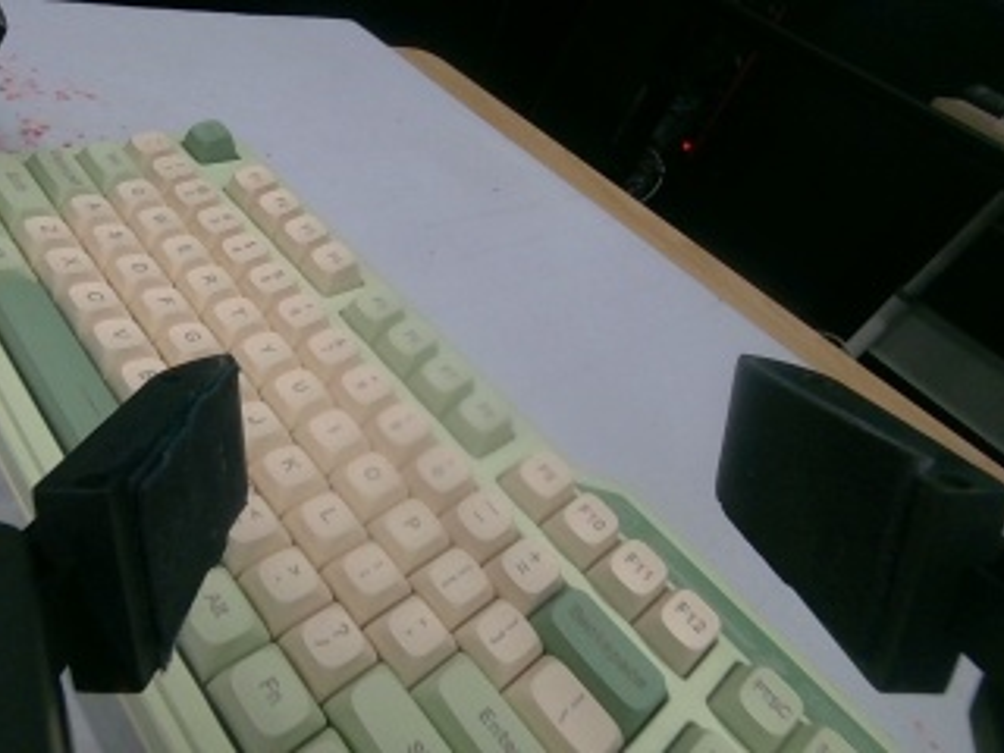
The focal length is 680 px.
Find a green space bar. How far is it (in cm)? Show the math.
Position in the image: (70, 396)
Opposite edges: (20, 371), (73, 339)
Size in pixels = √((73 − 20)² + (371 − 339)²) = 62 px
Actual size ≈ 1.7 cm
Depth = focal length × actual size / size in pixels = 680 × 1.7 / 62 = 18.6 cm
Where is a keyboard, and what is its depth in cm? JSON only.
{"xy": [456, 603], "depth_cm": 17.6}
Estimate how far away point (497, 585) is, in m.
0.186
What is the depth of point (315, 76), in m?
0.476
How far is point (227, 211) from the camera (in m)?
0.263
